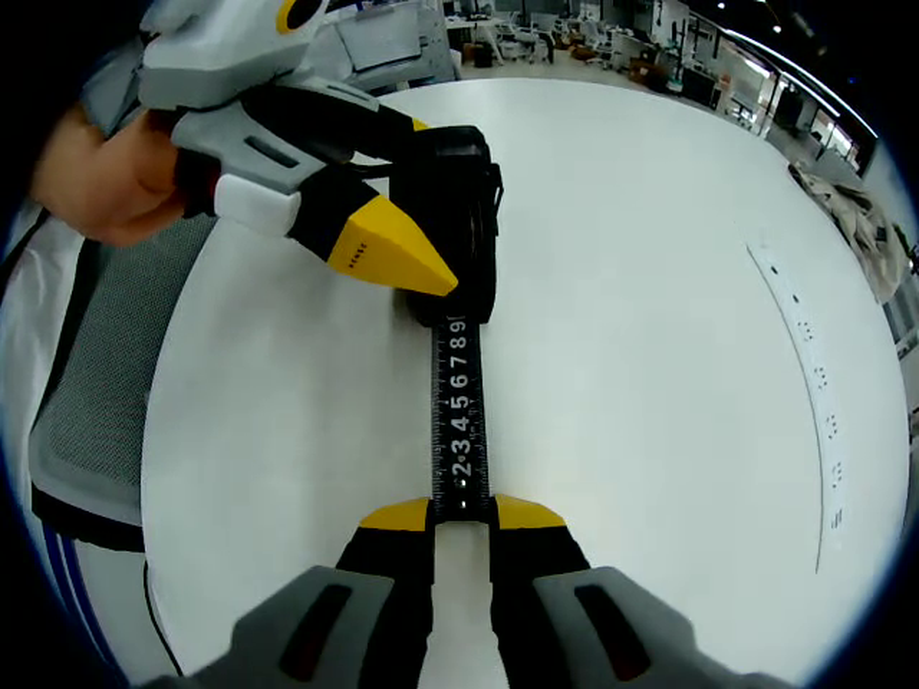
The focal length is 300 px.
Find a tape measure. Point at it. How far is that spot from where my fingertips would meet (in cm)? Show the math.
Where the fingertips would meet: pixel (474, 493), depth ≈ 12.5 cm
Tape measure: pixel (461, 495), depth ≈ 11.1 cm
Forward = object depth - fingertip depth = 11.1 - 12.5 = -1.4 cm
Right of the fingertips ≈ -0.5 cm
Down from the fingertips ≈ -0.6 cm
Straight-line distance = sqrt(forward^2 + right^2 + down^2) = sqrt((-1.4)^2 + (-0.5)^2 + (-0.6)^2) = 1.6 cm
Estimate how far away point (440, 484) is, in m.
0.113
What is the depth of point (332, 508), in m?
0.129
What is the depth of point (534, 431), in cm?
13.6
